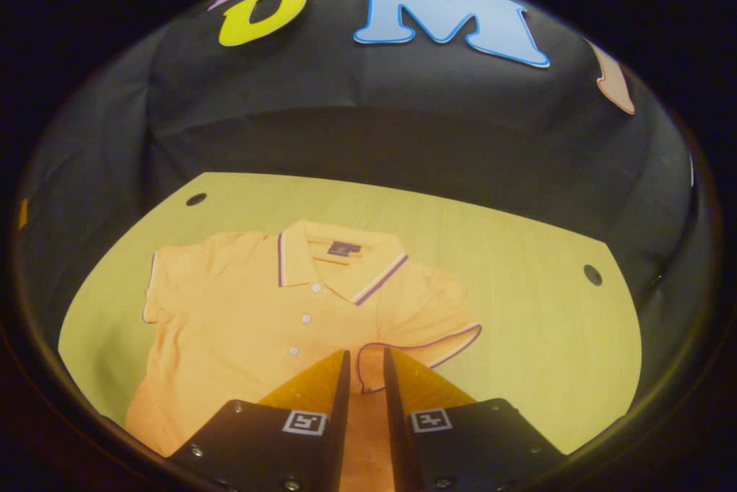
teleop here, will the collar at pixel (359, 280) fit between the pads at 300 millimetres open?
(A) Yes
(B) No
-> A
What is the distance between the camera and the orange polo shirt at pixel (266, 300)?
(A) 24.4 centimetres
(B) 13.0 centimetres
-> A
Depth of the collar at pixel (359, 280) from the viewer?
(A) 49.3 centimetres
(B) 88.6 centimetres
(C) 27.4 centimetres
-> C
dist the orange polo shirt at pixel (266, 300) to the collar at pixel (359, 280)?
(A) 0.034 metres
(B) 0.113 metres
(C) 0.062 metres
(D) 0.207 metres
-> B
